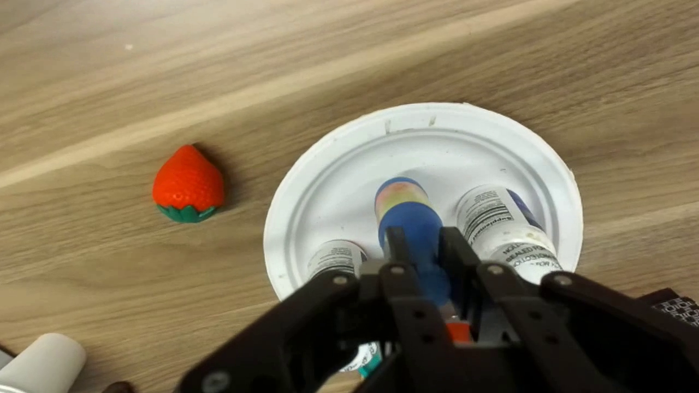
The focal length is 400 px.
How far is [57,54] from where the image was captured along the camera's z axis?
24.7 centimetres

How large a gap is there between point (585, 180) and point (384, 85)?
0.498 ft

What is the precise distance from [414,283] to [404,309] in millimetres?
22

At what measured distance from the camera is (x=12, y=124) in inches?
10.56

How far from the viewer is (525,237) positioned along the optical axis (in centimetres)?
21.5

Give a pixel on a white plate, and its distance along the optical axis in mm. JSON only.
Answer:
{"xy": [409, 153], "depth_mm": 263}

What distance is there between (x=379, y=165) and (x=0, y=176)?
0.27 m

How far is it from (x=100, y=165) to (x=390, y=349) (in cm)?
26.4

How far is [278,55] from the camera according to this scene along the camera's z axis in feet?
0.80

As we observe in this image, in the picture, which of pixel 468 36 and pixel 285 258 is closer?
pixel 468 36

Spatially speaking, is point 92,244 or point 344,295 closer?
point 344,295

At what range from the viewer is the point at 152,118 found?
26.3cm

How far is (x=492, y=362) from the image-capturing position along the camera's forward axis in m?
0.09

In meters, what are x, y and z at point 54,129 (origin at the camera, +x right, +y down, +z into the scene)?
(-0.199, -0.047, 0.269)

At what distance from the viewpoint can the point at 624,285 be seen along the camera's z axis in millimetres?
309

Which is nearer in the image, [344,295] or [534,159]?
[344,295]

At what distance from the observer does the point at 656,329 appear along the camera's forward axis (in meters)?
0.10

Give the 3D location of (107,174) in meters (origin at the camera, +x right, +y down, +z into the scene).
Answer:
(-0.172, -0.017, 0.282)
